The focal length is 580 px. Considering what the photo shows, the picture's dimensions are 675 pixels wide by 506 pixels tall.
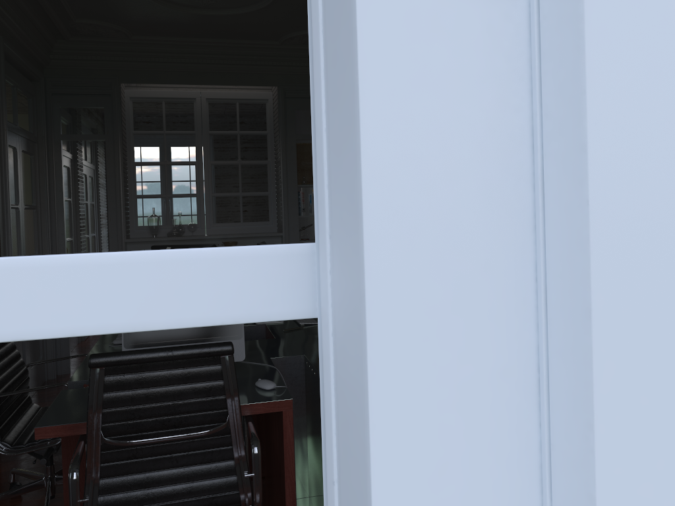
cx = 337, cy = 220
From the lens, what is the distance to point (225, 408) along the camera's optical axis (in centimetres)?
186

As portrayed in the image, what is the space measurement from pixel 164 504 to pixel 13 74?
3.80m

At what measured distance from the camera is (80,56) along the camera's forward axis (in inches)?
207

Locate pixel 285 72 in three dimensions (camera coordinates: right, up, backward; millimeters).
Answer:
(-517, 1464, -5759)

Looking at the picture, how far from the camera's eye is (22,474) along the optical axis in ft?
9.70

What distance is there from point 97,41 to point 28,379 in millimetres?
3263

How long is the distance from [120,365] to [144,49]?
431 centimetres

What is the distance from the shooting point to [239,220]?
19.9ft

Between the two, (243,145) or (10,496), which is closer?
(10,496)

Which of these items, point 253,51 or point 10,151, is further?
point 253,51

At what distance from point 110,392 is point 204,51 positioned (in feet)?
14.2

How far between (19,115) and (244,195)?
2.17 m

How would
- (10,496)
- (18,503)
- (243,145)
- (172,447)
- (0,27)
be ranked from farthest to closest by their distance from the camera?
(243,145)
(0,27)
(18,503)
(10,496)
(172,447)

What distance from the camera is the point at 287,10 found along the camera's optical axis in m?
4.60

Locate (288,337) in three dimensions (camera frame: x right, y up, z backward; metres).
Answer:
(-0.27, -0.64, -3.20)

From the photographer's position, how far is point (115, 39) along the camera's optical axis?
5.18 m

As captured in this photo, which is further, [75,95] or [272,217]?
[272,217]

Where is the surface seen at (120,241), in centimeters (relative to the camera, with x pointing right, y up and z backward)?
(-201, -20, -542)

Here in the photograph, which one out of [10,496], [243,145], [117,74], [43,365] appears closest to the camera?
[10,496]

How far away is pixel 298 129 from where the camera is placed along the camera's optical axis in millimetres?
8657

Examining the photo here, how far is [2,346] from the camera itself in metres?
2.86

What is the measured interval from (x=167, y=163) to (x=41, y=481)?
3.55 m

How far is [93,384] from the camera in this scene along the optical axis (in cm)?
172
